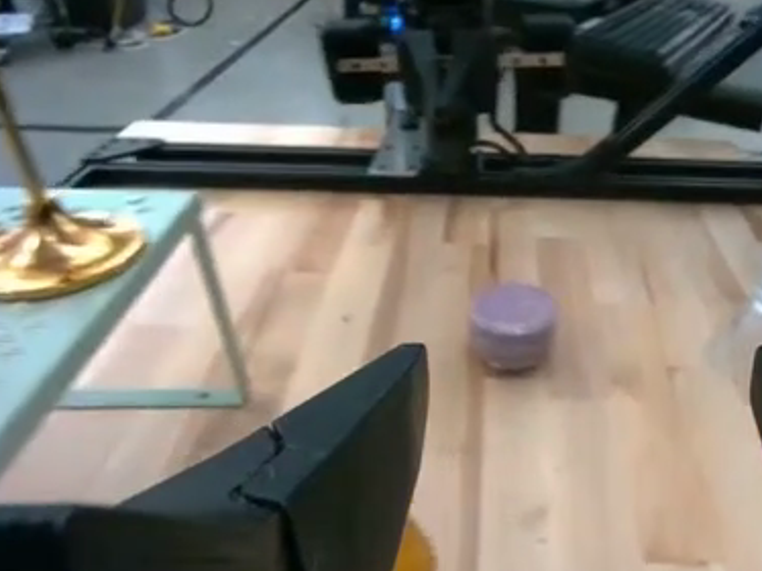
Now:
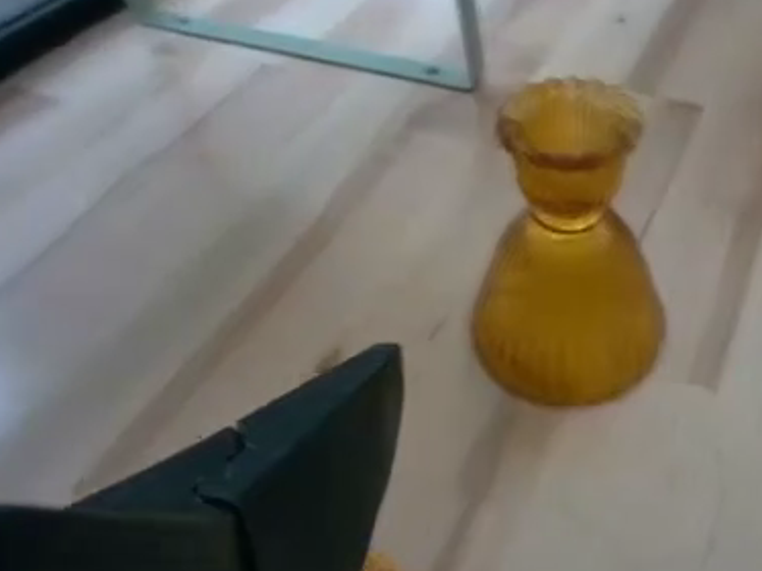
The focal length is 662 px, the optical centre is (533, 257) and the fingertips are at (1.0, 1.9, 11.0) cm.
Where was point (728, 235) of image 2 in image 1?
[459, 472]
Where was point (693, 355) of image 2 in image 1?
[458, 565]
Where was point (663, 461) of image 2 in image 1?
out of view
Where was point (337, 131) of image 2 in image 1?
[132, 468]
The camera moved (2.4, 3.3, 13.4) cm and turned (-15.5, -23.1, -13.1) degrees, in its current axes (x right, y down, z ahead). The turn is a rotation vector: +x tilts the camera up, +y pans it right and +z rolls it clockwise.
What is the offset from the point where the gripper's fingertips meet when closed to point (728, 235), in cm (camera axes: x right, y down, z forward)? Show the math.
In image 1: (459, 472)
Lens distortion: small
With the camera's turn undone = (459, 472) rotated by (15.5, 23.1, 13.1) degrees = (702, 297)
Parallax in y = 297 − 235 = 62 px
Pixels from centre = 297 − 257 = 40 px
Depth = (focal length × move down − pixels from centre × move ahead) ÷ parallax = (662 × 3.3 − 40 × 13.4) ÷ 62 = (2184.6 − 536) ÷ 62 = 1648.6 ÷ 62 = 26.6 cm
Right of the camera = (x − centre x) × depth ÷ focal length = (728 − 533) × 26.6 ÷ 662 = 7.8 cm
Down from the camera = (y − centre y) × depth ÷ focal length = (235 − 257) × 26.6 ÷ 662 = -0.9 cm
Offset = (right, down, depth) − fingertips = (7.8, -0.9, 26.6) − (1.0, 1.9, 11.0) = (6.8, -2.8, 15.6) cm
Between the fingers? no
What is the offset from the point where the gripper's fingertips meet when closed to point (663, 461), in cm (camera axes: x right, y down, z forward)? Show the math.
In image 1: out of view, so can't triangulate
Depth by eye ≈ 20.1 cm
Right of the camera = (x − centre x) × depth ÷ focal length = (663 − 533) × 20.1 ÷ 662 = 3.9 cm
Down from the camera = (y − centre y) × depth ÷ focal length = (461 − 257) × 20.1 ÷ 662 = 6.2 cm
Offset = (right, down, depth) − fingertips = (3.9, 6.2, 20.1) − (1.0, 1.9, 11.0) = (2.9, 4.3, 9.1) cm
Between the fingers? no
